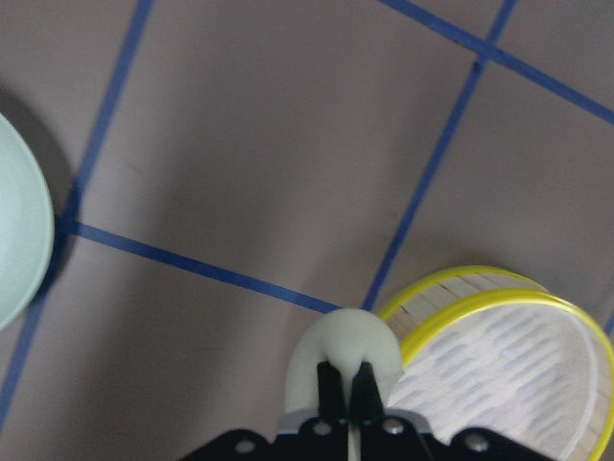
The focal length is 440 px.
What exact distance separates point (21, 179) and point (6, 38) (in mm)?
92

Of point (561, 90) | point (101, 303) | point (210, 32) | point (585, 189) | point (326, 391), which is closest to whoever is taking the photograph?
point (326, 391)

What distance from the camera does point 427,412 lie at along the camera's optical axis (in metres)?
0.38

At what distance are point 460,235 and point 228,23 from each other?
24.8 cm

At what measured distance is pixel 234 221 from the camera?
34.2 cm

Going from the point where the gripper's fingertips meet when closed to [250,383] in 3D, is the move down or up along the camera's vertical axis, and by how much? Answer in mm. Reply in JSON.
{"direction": "down", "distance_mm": 71}

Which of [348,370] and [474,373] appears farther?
[474,373]

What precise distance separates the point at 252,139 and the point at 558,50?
10.23 inches

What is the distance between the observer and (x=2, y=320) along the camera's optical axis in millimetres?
302

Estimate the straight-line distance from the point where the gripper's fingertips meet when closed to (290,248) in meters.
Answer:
0.20

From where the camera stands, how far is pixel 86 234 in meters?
0.32

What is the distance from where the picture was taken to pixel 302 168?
343 millimetres

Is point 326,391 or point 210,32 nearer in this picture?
point 326,391

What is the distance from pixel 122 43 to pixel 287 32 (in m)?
0.11

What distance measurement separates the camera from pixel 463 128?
14.18 inches

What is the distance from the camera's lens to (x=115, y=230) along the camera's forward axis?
327mm

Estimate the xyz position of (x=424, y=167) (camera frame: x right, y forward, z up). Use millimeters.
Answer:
(92, 361, 50)

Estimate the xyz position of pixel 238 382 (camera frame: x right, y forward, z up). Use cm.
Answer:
(-6.1, 37.0, -12.8)

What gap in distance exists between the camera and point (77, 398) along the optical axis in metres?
0.35

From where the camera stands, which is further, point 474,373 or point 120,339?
point 474,373

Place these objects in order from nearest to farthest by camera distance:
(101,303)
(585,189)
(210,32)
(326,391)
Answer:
(326,391) < (210,32) < (101,303) < (585,189)

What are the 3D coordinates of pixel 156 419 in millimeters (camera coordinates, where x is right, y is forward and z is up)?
(-127, 364, -156)

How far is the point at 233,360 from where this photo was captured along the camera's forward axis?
0.36 meters

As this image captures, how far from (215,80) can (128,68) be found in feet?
0.19

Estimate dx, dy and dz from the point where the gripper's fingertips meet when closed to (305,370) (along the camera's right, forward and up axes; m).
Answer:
(-0.014, 0.001, 0.007)

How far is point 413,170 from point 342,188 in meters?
0.06

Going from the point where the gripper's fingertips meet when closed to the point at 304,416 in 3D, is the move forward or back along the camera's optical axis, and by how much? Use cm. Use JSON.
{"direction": "back", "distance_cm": 3.4}
